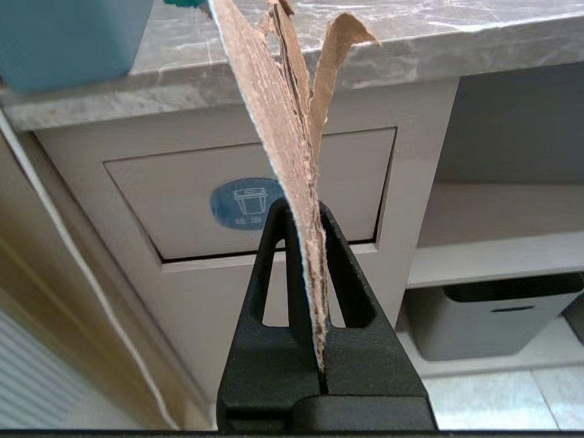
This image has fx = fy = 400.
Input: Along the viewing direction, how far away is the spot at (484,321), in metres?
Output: 0.808 metres
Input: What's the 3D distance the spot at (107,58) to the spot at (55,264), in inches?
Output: 10.9 inches
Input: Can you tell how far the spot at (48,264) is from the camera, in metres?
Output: 0.442 metres
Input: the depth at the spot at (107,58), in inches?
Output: 10.9 inches
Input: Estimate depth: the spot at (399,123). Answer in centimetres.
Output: 39.4 centimetres
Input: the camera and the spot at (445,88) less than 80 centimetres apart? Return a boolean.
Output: true
